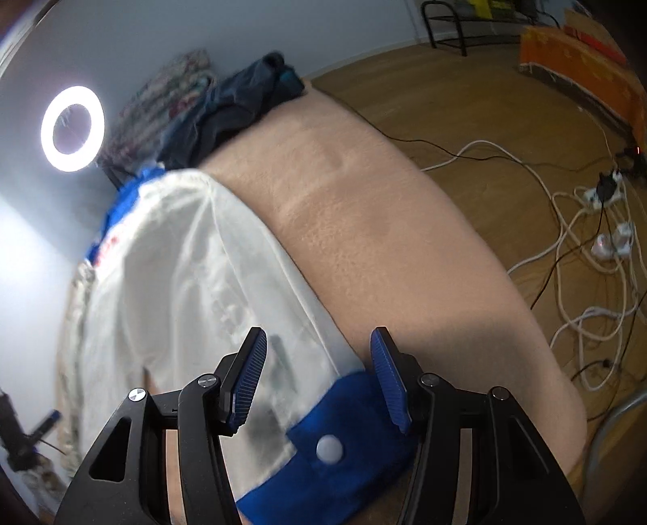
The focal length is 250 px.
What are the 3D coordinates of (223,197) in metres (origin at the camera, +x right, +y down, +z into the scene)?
(-0.091, -0.073, 0.227)

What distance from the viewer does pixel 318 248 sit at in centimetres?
17.3

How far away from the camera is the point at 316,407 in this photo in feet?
0.348

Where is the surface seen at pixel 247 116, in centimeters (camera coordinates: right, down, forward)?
(-11.2, -25.4, 34.4)

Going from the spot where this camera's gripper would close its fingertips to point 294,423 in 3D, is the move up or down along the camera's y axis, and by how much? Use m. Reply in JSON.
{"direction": "down", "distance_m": 0.041}

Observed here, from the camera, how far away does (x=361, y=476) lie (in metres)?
0.078

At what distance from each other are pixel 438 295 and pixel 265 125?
1.155 feet

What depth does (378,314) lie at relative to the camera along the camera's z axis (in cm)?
13.0

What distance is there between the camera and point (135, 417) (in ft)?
0.167

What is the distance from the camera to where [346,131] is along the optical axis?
24.2 cm

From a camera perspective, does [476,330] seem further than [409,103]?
No

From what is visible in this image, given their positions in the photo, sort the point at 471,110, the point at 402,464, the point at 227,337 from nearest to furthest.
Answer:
the point at 402,464 → the point at 227,337 → the point at 471,110

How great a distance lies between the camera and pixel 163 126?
908 mm

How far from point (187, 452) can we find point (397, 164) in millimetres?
223

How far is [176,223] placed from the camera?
0.241 m

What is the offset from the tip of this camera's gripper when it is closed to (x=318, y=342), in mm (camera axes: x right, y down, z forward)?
(0, 0, -4)

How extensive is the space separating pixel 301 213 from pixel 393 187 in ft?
0.249

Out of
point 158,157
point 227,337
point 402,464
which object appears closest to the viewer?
point 402,464

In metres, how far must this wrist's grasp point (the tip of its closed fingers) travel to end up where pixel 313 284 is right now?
0.040

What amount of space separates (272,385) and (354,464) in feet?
0.205

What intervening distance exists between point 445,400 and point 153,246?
0.282m

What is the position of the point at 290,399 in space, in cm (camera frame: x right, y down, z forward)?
(-1.3, 6.7, 11.8)

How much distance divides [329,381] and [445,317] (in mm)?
66

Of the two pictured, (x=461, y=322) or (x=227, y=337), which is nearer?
(x=461, y=322)

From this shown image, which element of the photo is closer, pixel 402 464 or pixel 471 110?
pixel 402 464

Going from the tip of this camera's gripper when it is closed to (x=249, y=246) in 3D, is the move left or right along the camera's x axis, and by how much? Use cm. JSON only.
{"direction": "left", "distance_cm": 5.0}

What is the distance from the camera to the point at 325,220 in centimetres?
18.4
